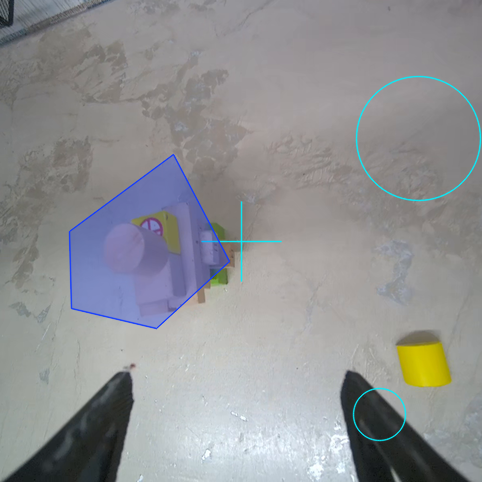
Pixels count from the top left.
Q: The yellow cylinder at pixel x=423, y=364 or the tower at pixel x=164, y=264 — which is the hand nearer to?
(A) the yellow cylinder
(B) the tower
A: B
